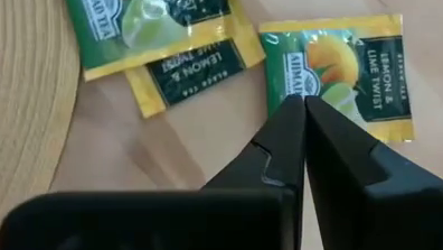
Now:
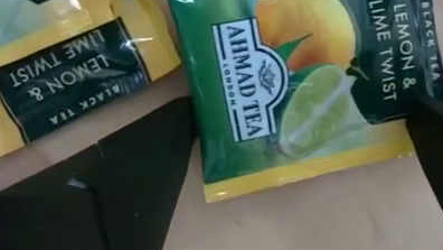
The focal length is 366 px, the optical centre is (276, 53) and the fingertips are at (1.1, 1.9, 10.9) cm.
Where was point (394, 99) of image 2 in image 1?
[380, 108]
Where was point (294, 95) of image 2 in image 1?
[323, 96]
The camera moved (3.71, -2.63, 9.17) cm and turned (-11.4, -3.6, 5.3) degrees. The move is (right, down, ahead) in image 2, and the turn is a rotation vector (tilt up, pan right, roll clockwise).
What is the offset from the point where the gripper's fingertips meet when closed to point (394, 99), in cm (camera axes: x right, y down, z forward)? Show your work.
In image 1: (380, 108)
Lens distortion: small
Corrected for the turn = (380, 108) rotated by (11.4, 3.6, -5.3) degrees = (406, 24)
Disparity in y = 24 - 99 = -75 px
Pixels from centre = 24 - 53 = -29 px
Depth = (focal length * move down - pixels from centre * move ahead) / disparity = (366 * (-2.63) - (-29) * 9.17) / (-75) = (-962.58 - (-265.93)) / (-75) = -696.65 / (-75) = 9.3 cm
Right of the camera = (x - centre x) * depth / focal length = (394 - 276) * 9.3 / 366 = 3.0 cm
Down from the camera = (y - centre y) * depth / focal length = (99 - 53) * 9.3 / 366 = 1.2 cm
Offset = (right, down, depth) - fingertips = (3.0, 1.2, 9.3) - (1.1, 1.9, 10.9) = (1.9, -0.7, -1.6) cm
Between the fingers? maybe
